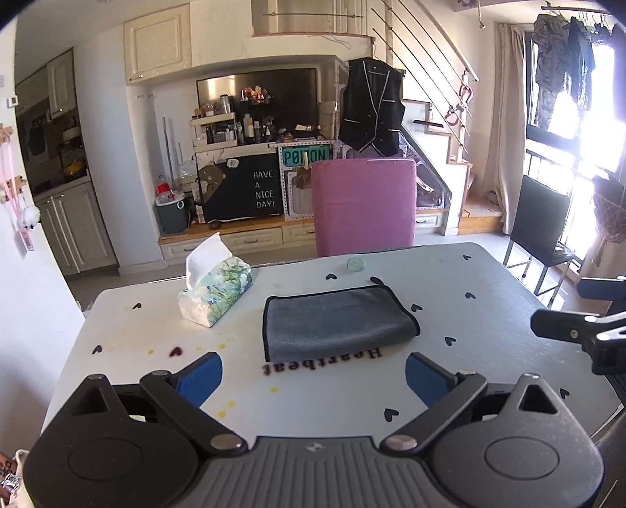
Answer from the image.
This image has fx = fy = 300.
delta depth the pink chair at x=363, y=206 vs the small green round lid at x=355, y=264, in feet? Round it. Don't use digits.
four feet
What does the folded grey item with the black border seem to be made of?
Soft fabric
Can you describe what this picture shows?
A black gripper faces a white table holding a tissue pack and a folded grey cloth, with a pink chair back, shelves and a staircase in the room behind.
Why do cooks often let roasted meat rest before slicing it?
Resting helps the meat keep more of its juices when it is cut.
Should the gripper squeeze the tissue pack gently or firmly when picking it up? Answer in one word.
Gently
